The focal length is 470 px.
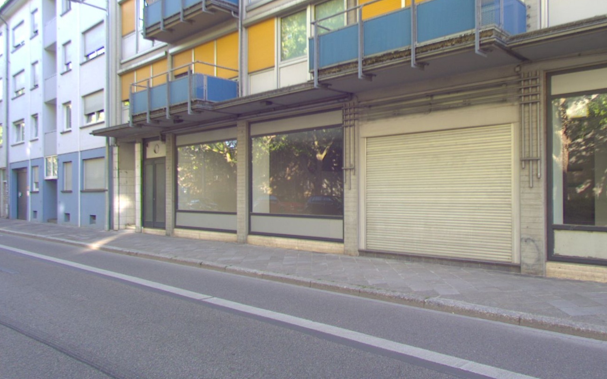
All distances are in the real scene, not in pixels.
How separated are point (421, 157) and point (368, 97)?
1820 millimetres

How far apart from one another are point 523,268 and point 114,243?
40.0 feet

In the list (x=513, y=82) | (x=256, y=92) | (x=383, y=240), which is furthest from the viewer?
(x=256, y=92)

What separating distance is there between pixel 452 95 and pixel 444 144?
0.94 m

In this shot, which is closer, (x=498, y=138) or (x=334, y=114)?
(x=498, y=138)

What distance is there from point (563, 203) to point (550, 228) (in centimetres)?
68

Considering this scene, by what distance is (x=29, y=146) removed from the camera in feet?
89.0

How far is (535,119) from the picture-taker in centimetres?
762

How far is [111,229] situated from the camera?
63.3ft

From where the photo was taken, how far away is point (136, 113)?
14894mm

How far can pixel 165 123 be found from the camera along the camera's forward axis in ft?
48.5

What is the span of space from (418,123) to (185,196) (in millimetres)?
9622

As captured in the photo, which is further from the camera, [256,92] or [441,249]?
[256,92]

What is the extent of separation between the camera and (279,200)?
19.4m

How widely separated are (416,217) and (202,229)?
25.4ft

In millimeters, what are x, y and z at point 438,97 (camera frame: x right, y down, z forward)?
(2631, -1749, 8992)

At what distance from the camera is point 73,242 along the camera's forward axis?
54.0 ft

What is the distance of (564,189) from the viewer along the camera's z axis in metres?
7.95

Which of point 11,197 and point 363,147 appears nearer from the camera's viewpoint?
point 363,147

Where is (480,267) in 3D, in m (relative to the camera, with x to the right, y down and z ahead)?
(3.21, 1.38, 8.35)

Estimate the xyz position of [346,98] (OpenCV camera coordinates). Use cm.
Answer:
(98, -199, 1040)

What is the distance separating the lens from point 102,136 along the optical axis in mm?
18190

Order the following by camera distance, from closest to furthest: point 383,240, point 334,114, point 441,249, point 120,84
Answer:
point 441,249 → point 383,240 → point 334,114 → point 120,84
